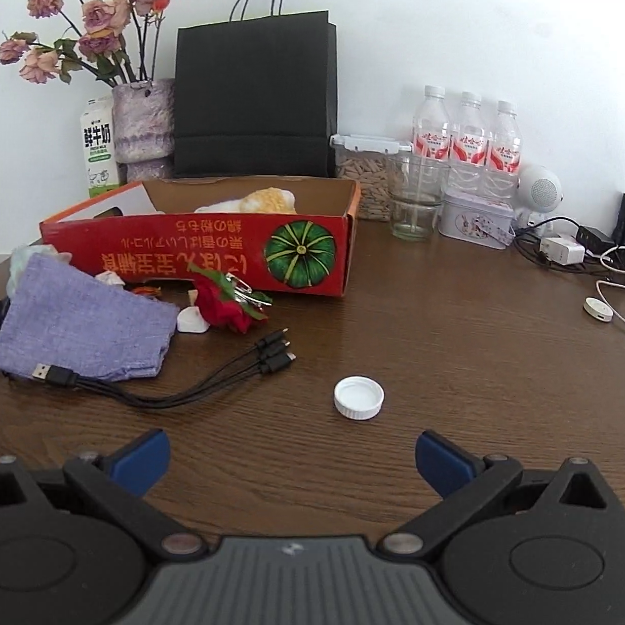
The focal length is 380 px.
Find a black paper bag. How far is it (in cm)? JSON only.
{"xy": [254, 95], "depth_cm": 46.9}
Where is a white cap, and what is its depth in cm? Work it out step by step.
Location: (358, 395)
Edges: (333, 394), (383, 402)
Size in the image = √((383 − 333)² + (402 − 394)²) = 51 px
Actual size ≈ 3.1 cm
Distance from the camera = focal length × actual size / size in the image = 380 × 3.1 / 51 = 23.1 cm
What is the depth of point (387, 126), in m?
0.546
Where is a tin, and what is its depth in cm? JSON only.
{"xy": [475, 219], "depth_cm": 47.1}
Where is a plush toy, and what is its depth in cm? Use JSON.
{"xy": [265, 201], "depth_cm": 34.8}
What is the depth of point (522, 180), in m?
0.489
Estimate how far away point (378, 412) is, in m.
0.227
